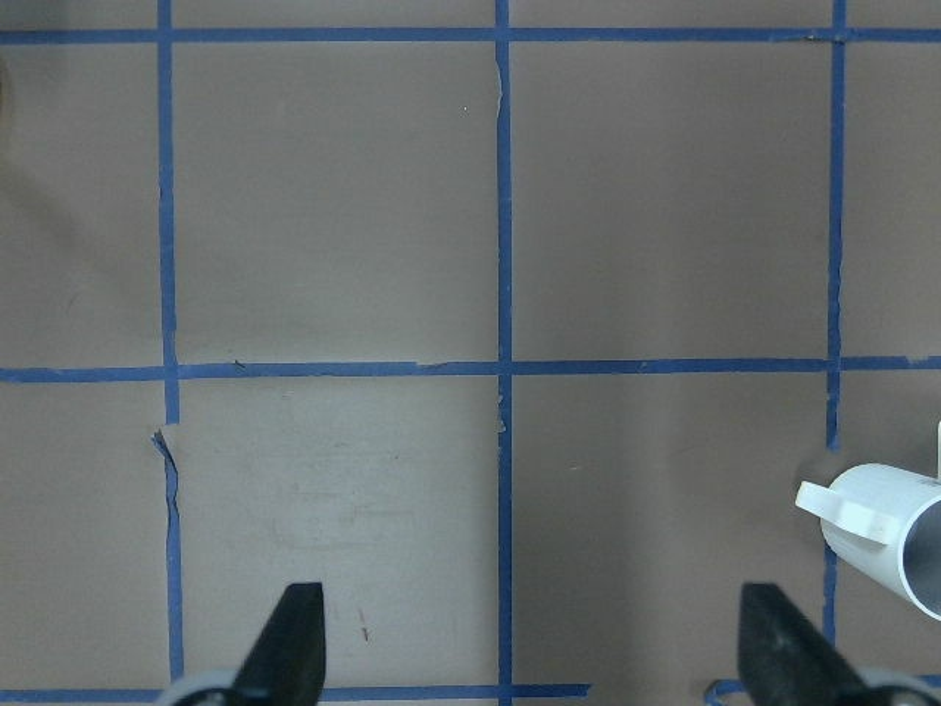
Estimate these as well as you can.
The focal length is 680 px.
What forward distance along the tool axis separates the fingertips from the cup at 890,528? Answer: Depth-wise, along the approach, the cup at 890,528 lies in front of the fingers by 24.1 cm.
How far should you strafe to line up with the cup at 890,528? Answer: Taken left-right from the claw, the cup at 890,528 is located 23.8 cm right.
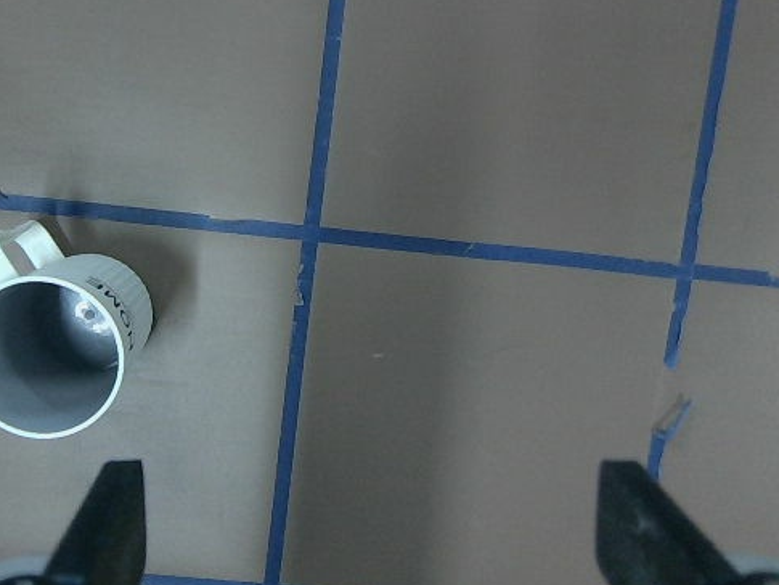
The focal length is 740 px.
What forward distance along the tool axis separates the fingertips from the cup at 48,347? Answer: Depth-wise, along the approach, the cup at 48,347 lies in front of the fingers by 26.5 cm.
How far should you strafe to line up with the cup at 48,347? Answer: Taken left-right from the claw, the cup at 48,347 is located 16.2 cm left.
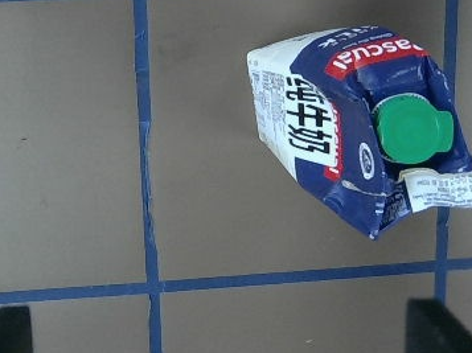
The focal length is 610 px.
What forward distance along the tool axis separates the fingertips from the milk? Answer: Depth-wise, along the approach, the milk lies in front of the fingers by 14.1 cm.
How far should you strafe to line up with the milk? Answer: Taken left-right from the claw, the milk is located 7.9 cm right.
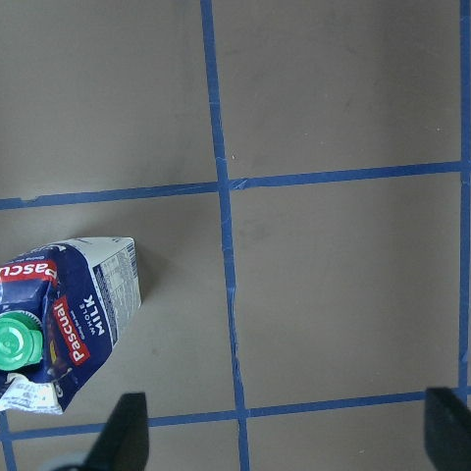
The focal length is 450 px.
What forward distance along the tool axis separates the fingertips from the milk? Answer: Depth-wise, along the approach, the milk lies in front of the fingers by 10.9 cm.
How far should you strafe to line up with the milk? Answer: Taken left-right from the claw, the milk is located 13.0 cm left.
